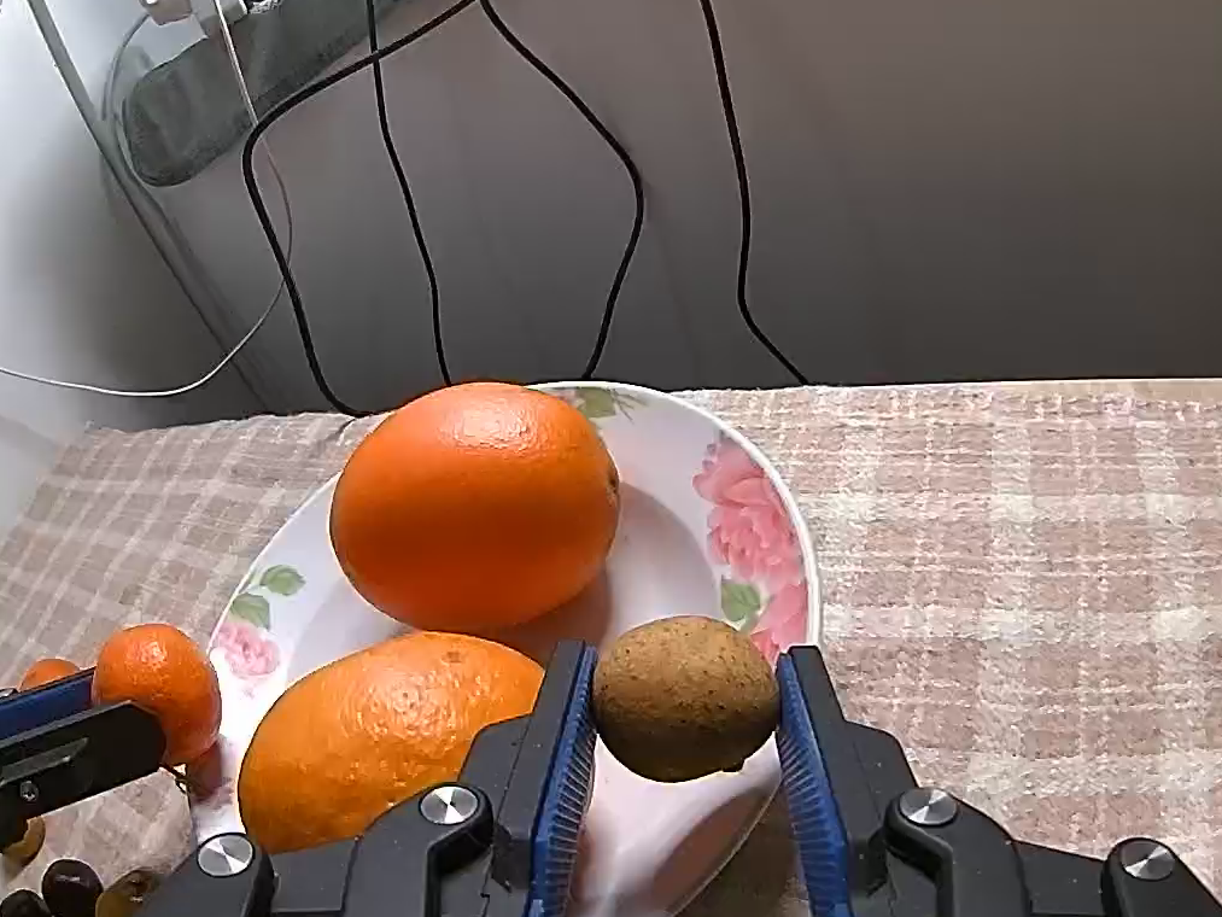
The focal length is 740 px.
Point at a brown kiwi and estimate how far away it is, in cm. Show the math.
Location: (686, 696)
Edges: (668, 618), (700, 777)
Size in the image = sqrt((700 - 668)^2 + (777 - 618)^2) = 162 px
Actual size: about 2.5 cm
Depth = focal length * actual size / size in the image = 740 * 2.5 / 162 = 11.4 cm
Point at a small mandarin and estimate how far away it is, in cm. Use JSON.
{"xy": [162, 688], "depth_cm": 14.2}
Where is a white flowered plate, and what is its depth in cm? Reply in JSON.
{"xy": [771, 549], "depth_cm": 16.9}
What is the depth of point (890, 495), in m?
0.21
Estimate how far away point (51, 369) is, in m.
0.41
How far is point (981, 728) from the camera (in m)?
0.15
